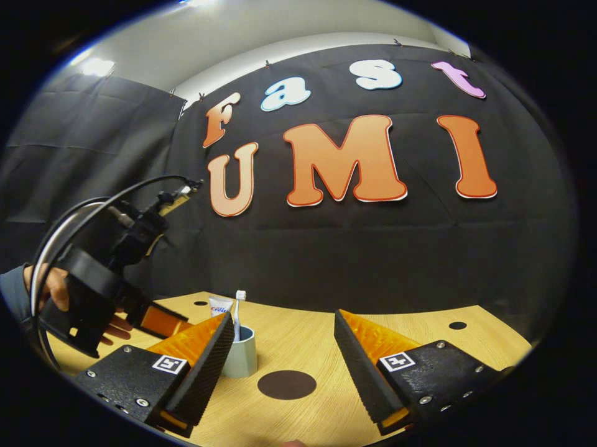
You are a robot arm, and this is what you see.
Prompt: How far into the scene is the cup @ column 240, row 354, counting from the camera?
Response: Measured from the camera, the cup @ column 240, row 354 is 26.8 cm away.

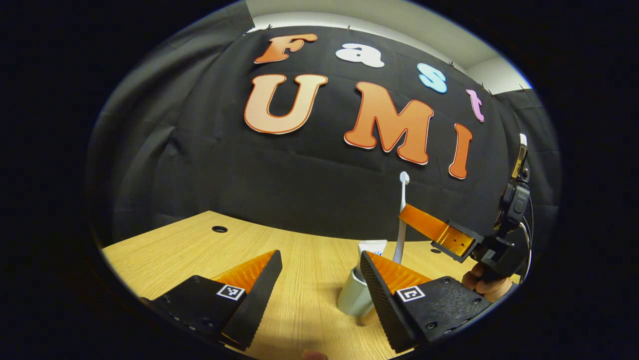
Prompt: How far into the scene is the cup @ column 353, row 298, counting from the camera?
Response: Measured from the camera, the cup @ column 353, row 298 is 19.9 cm away.

